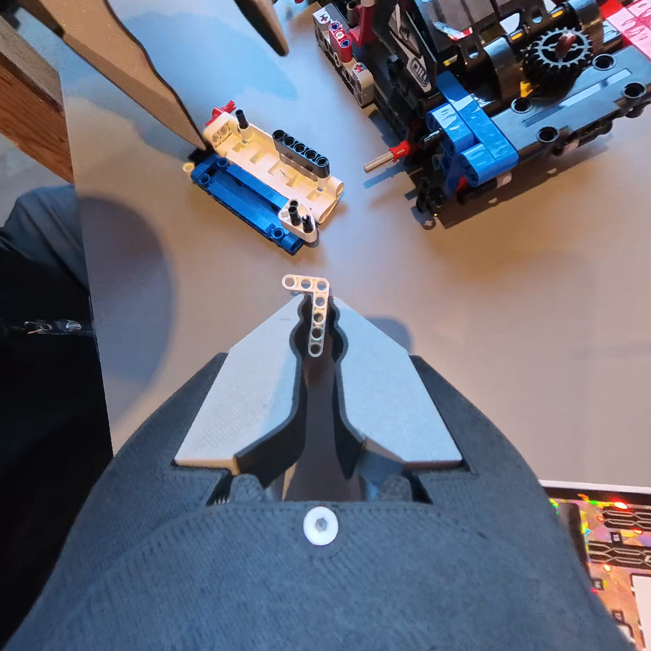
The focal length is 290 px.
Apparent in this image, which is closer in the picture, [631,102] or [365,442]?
[365,442]

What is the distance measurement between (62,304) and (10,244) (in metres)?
0.19

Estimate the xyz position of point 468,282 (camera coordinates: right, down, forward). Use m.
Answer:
(0.073, -0.021, 0.149)

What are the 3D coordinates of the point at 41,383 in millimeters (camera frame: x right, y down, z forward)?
(-199, 41, 198)

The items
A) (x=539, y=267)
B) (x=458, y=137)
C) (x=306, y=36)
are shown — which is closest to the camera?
(x=458, y=137)

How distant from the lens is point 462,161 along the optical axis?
11.7 centimetres

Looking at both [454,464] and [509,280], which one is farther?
[509,280]

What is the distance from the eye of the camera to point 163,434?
69 millimetres

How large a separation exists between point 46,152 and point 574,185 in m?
1.24

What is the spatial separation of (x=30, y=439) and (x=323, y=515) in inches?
9.30

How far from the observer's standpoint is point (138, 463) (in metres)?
0.06

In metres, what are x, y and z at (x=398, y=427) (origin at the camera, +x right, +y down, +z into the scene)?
(0.018, 0.025, 0.072)

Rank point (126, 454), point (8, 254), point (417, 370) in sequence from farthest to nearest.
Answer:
point (8, 254), point (417, 370), point (126, 454)

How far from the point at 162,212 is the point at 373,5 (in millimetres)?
164

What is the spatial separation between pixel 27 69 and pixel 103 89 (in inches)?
34.90

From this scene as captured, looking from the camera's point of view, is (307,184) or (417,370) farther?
(307,184)

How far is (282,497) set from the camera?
0.460ft

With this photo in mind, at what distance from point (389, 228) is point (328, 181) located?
0.04 meters

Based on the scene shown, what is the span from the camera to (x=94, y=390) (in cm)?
23.0

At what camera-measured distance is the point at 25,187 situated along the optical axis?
1.20m

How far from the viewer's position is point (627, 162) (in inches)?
5.87

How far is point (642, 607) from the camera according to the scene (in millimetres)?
110

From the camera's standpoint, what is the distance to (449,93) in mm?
120
